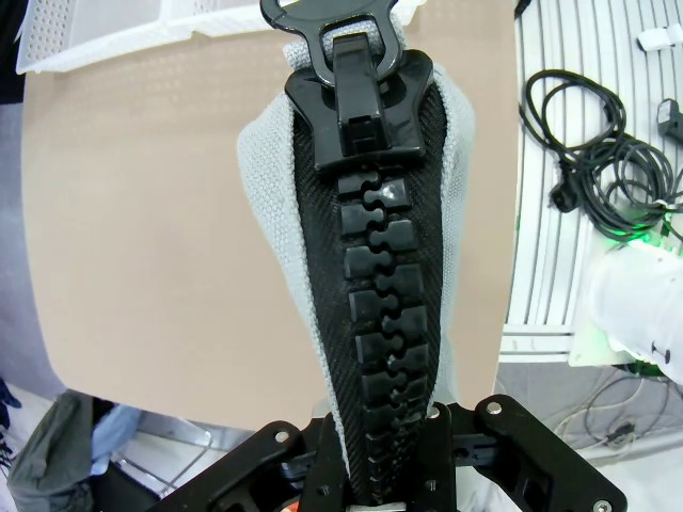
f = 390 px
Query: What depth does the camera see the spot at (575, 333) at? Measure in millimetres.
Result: Roughly 480 millimeters from the viewpoint.
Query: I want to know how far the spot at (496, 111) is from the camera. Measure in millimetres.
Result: Its depth is about 316 millimeters.
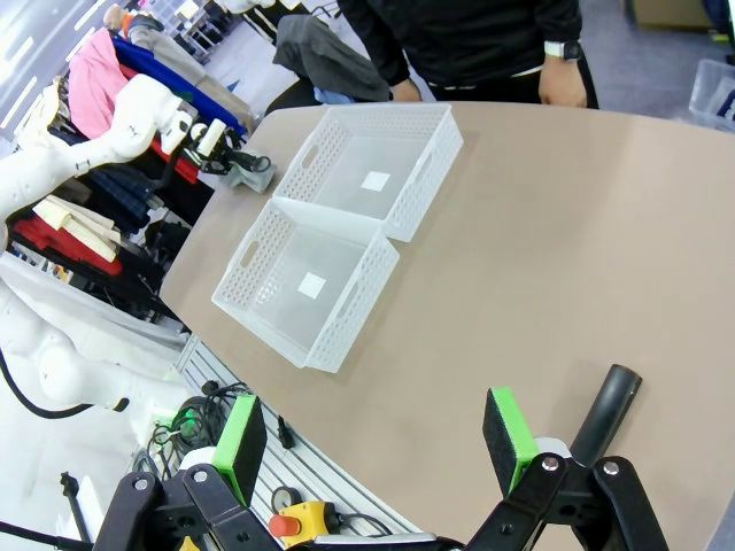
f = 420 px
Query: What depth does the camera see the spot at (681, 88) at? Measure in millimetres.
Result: Roughly 1289 millimeters from the viewpoint.
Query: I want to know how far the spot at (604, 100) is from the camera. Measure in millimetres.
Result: Its depth is about 1518 millimeters.
